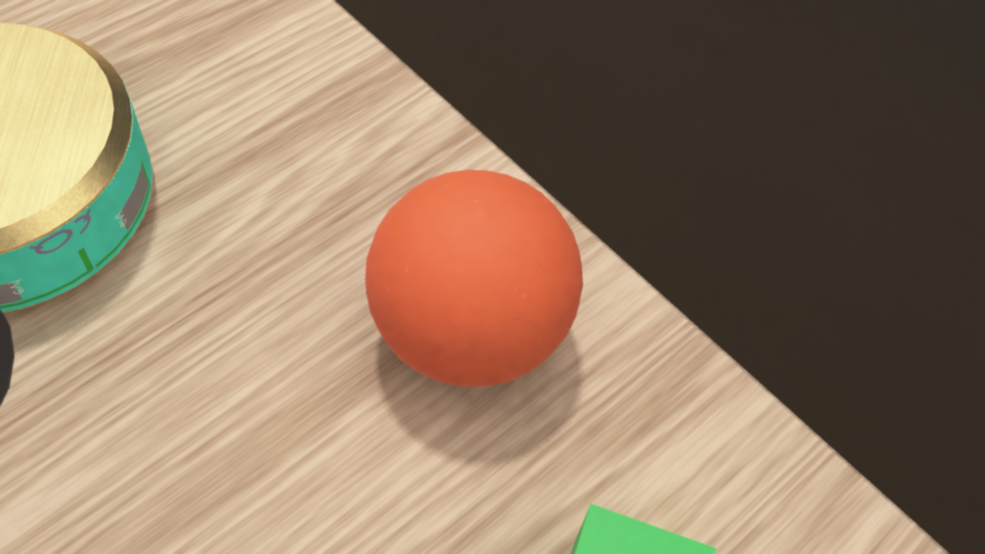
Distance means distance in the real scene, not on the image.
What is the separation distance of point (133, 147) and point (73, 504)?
98 mm

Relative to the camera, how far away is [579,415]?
0.905 ft

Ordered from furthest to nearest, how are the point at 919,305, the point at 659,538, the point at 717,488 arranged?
the point at 919,305 > the point at 717,488 > the point at 659,538

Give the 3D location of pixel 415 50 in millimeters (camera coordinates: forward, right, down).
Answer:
(602, -46, -135)

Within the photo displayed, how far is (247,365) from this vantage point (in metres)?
0.278

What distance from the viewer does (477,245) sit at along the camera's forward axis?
0.237 m

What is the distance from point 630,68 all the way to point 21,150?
0.273 meters

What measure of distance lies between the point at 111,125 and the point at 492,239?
0.378 ft

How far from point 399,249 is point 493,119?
1.131ft

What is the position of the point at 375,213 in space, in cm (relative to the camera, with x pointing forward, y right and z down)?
(30.8, -3.6, -1.9)

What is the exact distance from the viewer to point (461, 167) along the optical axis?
0.320 meters

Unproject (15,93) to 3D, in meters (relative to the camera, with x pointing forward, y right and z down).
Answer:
(0.279, -0.132, -0.051)

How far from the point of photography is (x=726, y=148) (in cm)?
43.6

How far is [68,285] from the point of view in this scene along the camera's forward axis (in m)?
0.280

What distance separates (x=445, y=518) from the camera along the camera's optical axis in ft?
0.846

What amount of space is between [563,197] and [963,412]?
0.778 ft

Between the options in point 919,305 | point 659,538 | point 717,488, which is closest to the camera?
point 659,538

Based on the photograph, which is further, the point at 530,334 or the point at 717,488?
the point at 717,488

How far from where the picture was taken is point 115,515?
253 mm

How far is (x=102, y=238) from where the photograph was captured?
279 mm

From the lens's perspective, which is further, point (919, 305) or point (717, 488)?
point (919, 305)

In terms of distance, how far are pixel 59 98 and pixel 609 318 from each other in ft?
0.545

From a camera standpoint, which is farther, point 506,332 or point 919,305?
point 919,305
